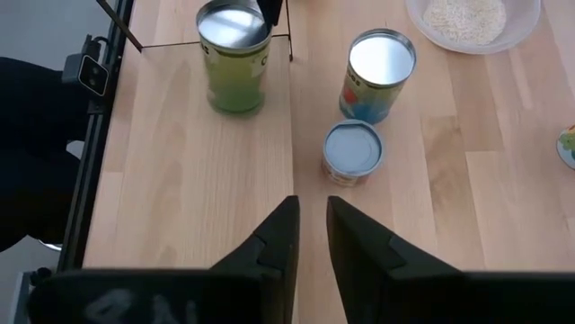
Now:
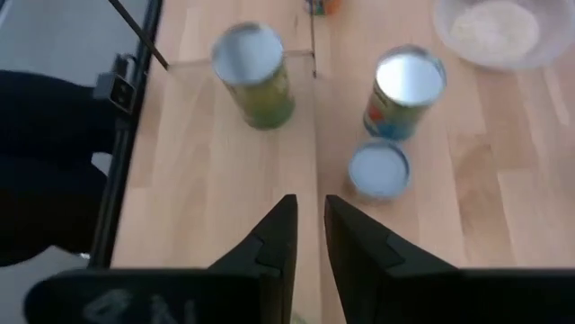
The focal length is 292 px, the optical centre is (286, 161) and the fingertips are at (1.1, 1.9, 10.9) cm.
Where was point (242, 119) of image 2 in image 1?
[216, 103]
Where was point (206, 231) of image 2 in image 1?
[181, 220]
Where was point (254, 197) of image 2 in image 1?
[230, 183]
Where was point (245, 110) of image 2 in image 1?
[220, 94]
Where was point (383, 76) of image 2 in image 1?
[355, 57]
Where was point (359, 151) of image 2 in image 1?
[333, 131]
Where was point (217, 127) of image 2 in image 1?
[192, 111]
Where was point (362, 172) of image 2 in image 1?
[336, 152]
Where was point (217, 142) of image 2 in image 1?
[193, 126]
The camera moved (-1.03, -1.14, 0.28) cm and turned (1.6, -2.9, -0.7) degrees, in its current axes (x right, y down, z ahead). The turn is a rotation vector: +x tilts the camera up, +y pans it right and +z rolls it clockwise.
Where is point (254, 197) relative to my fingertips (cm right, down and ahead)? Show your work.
In image 1: (230, 183)
Lens distortion: small
Corrected for the turn = (230, 183) rotated by (-1.6, 2.9, 0.7) degrees = (245, 190)
Shift in x = 245 - 254 = -9 px, too small to triangulate
Depth by eye ≈ 31.9 cm
Right of the camera = (x - centre x) × depth / focal length = (254 - 286) × 31.9 / 292 = -3.5 cm
Down from the camera = (y - centre y) × depth / focal length = (197 - 161) × 31.9 / 292 = 3.9 cm
Offset = (right, down, depth) - fingertips = (-3.5, 3.9, 31.9) - (1.1, 1.9, 10.9) = (-4.6, 2.0, 21.0) cm
If I closed now, would that point be between the fingertips? no
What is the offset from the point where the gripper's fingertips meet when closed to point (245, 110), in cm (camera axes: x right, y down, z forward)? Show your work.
In image 1: (220, 94)
Lens distortion: small
Corrected for the turn = (220, 94) rotated by (-1.6, 2.9, 0.7) degrees = (236, 102)
Shift in x = 236 - 245 = -9 px, too small to triangulate
Depth by eye ≈ 30.6 cm
Right of the camera = (x - centre x) × depth / focal length = (245 - 286) × 30.6 / 292 = -4.3 cm
Down from the camera = (y - centre y) × depth / focal length = (110 - 161) × 30.6 / 292 = -5.3 cm
Offset = (right, down, depth) - fingertips = (-4.3, -5.3, 30.6) - (1.1, 1.9, 10.9) = (-5.4, -7.2, 19.7) cm
If I closed now, would that point be between the fingertips? no
